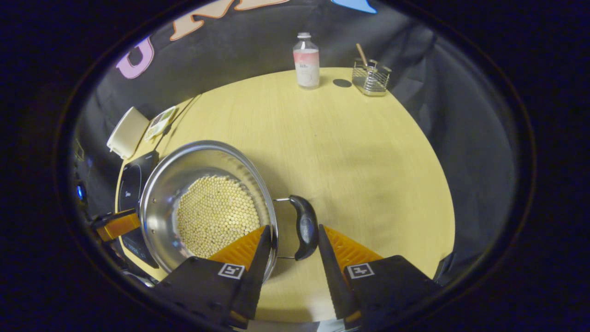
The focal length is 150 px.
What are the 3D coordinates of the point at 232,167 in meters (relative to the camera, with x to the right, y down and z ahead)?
(-0.099, -0.004, 0.216)

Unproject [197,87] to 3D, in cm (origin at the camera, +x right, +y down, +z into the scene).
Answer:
(-38.8, -36.9, 39.7)

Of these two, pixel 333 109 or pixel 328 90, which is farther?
pixel 328 90

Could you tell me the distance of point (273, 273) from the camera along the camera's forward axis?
17.5cm

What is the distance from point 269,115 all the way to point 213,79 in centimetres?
35.9

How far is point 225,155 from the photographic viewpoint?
0.20 metres

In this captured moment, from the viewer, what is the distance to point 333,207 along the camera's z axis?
0.22 metres

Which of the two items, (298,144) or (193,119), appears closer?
(298,144)

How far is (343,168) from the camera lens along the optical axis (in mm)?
244

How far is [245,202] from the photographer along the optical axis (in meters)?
0.23

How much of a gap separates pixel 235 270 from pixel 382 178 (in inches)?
10.03

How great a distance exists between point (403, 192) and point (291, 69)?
0.56m

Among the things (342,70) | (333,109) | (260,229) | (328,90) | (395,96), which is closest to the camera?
(260,229)

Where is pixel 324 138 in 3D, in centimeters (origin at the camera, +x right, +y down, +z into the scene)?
(5.5, -6.8, 27.6)

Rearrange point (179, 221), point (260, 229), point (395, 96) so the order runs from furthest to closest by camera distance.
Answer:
point (395, 96) → point (179, 221) → point (260, 229)

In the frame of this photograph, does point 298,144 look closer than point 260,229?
No

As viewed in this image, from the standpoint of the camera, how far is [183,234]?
0.20 m

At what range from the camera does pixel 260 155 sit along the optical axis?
0.27 meters

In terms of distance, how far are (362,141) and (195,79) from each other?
0.61m

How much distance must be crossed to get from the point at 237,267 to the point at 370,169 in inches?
9.83

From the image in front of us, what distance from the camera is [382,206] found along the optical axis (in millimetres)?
206

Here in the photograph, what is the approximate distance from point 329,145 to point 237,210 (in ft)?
0.68

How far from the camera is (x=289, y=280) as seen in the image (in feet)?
0.55
